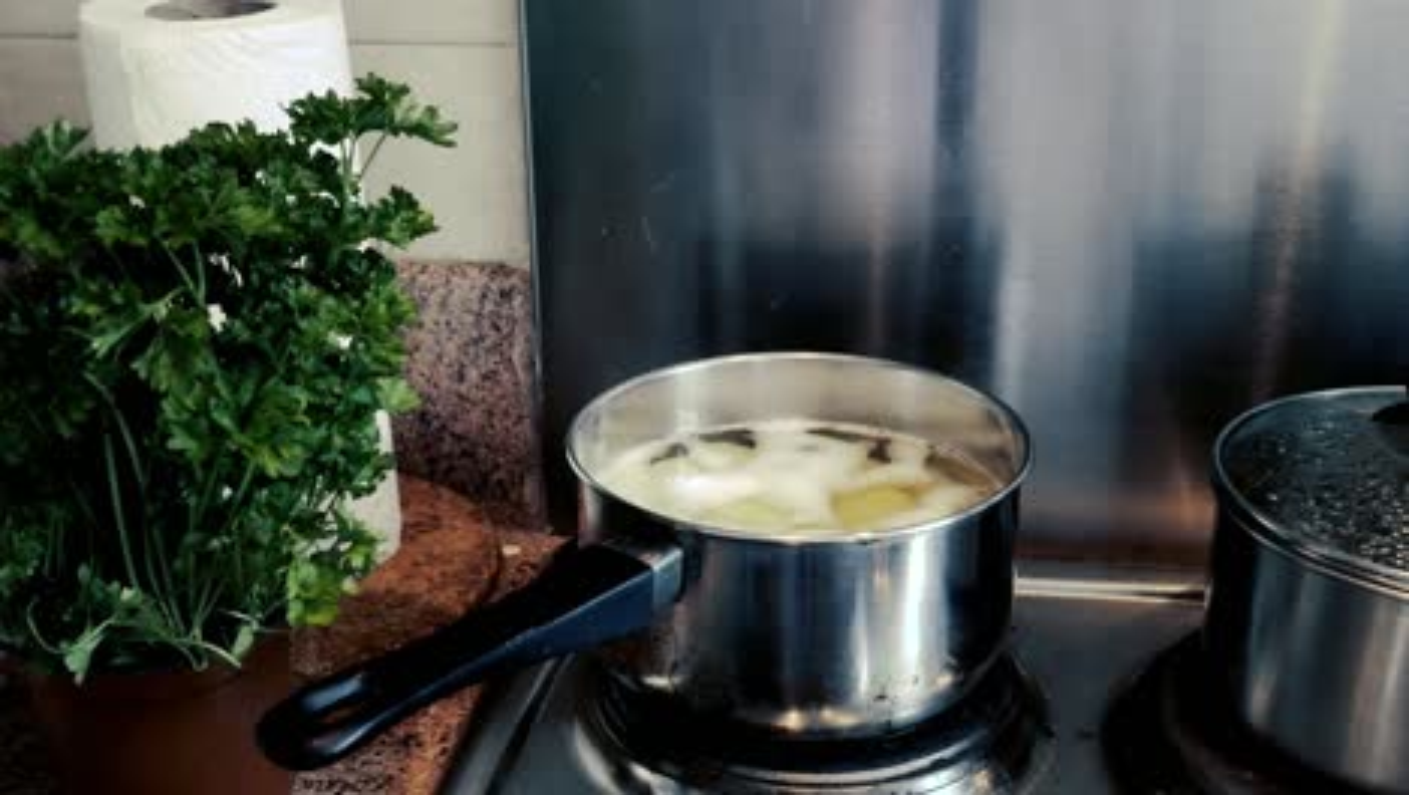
Question: Estimate the distance between the camera and point 215,43. Reply in plain English.
Answer: The image puts point 215,43 at a depth of 936 millimeters.

Question: How far does the pot rim at 808,537 lie from the point of view of this shot? Reply in plain English.
Answer: From the lens, the pot rim at 808,537 is about 885 millimeters away.

Question: How far off is the stainless steel saucepan at 730,582 from whoever took this picture? Reply in plain English.
Answer: Relative to the camera, the stainless steel saucepan at 730,582 sits at a depth of 898 millimeters.

